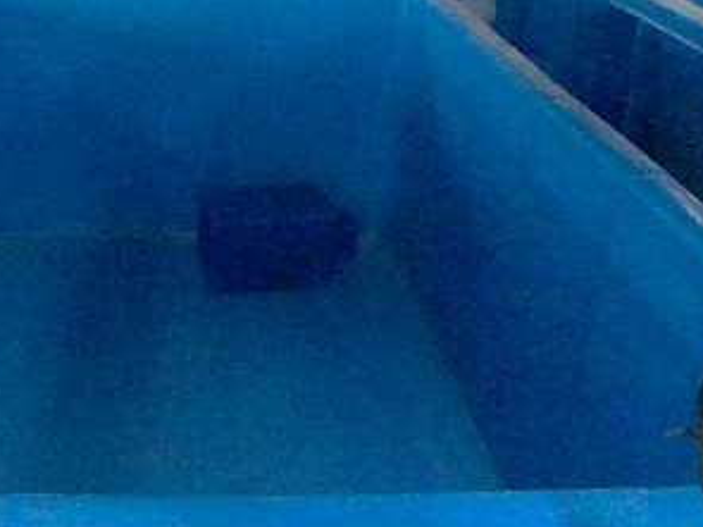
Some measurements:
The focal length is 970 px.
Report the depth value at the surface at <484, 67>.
426mm
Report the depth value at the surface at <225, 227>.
507mm
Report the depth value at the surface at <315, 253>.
527mm
